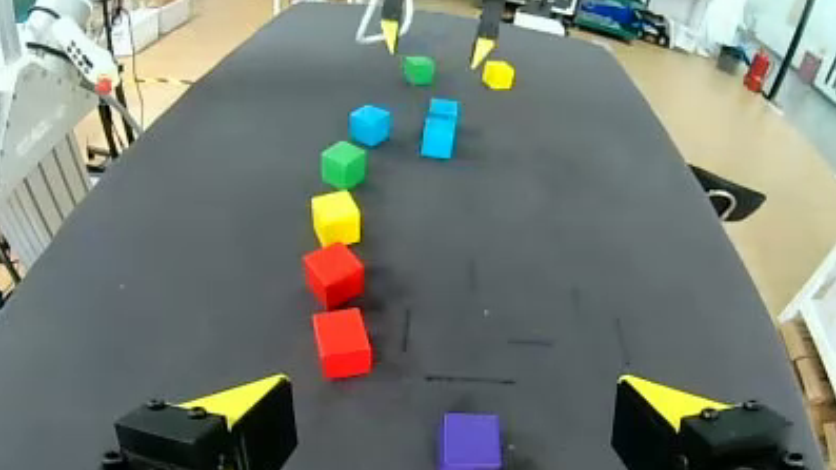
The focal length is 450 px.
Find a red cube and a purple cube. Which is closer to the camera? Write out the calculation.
Red cube: pixel (333, 268), depth ≈ 28.5 cm
Purple cube: pixel (468, 437), depth ≈ 21.5 cm
Comparison: 21.5 < 28.5
Closer to the camera: purple cube
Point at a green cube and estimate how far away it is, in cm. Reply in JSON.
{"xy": [342, 159], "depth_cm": 37.5}
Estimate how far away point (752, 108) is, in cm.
339.8
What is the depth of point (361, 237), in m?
0.35
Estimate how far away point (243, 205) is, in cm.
35.3
